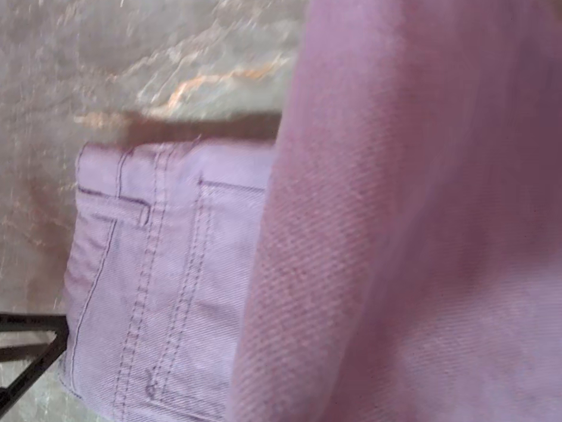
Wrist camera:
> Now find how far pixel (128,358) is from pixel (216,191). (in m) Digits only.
0.112
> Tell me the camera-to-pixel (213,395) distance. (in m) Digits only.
0.224
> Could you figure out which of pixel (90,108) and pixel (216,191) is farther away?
pixel (90,108)
